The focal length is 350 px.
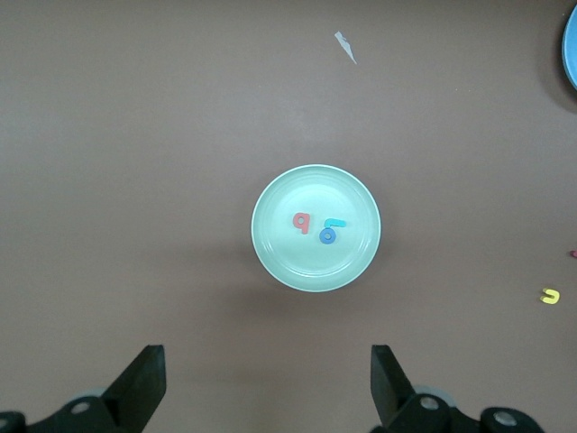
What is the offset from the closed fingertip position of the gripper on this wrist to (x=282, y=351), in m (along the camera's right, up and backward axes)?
(-0.004, -0.157, -0.420)

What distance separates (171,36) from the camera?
1.711ft

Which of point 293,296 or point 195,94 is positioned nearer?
point 195,94

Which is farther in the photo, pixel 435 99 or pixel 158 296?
pixel 158 296

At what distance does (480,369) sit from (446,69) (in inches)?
19.46

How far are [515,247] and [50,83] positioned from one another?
2.549 ft

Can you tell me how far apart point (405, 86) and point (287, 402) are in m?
0.553

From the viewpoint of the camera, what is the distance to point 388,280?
1.871 feet

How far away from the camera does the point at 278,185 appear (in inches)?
21.01

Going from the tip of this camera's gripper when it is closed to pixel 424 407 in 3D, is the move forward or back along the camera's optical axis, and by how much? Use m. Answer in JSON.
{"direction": "back", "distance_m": 0.062}

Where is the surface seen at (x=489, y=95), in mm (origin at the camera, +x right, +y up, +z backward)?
(306, 193, -533)

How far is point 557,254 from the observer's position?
1.854 ft

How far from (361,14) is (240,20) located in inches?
7.11

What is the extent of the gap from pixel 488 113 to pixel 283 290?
0.426 meters

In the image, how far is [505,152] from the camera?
21.45 inches

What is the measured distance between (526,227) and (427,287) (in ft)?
0.603

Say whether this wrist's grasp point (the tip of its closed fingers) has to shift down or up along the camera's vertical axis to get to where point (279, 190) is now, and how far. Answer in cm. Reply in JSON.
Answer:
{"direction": "up", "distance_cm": 10.8}

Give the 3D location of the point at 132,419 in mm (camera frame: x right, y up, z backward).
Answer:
(-55, -69, -120)

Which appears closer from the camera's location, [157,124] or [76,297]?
[157,124]

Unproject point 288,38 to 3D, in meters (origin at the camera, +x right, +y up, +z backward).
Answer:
(-0.004, 0.273, -0.522)

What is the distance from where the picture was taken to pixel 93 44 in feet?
1.715

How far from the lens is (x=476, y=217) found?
558 millimetres

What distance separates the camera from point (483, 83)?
0.531 m

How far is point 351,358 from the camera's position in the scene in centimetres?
58.7

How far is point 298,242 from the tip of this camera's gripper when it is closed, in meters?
0.392
